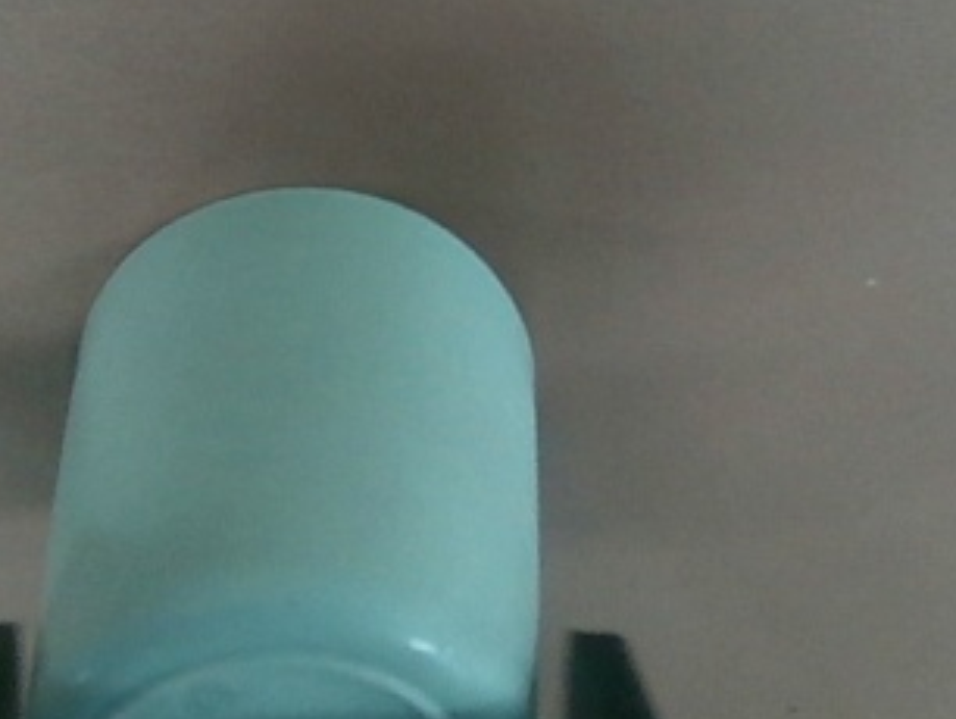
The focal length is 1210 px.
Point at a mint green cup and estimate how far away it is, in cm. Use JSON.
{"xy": [282, 698], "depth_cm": 12.0}
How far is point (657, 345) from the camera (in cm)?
20.3
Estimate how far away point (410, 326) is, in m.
0.164
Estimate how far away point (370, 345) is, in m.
0.157
